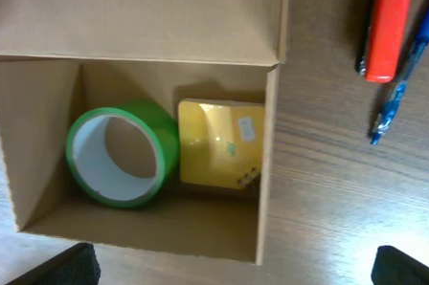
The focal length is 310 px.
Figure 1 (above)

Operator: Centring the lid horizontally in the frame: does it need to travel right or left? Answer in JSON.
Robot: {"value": "right"}
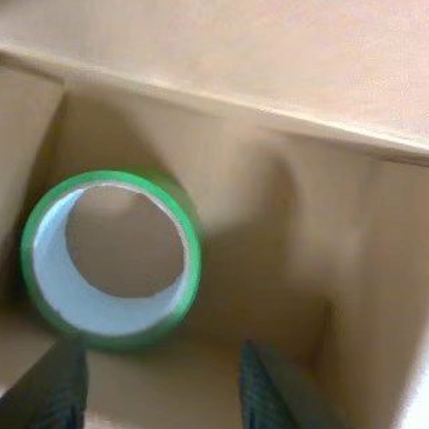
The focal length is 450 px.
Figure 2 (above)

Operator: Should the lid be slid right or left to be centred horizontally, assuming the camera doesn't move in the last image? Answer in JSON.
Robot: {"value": "left"}
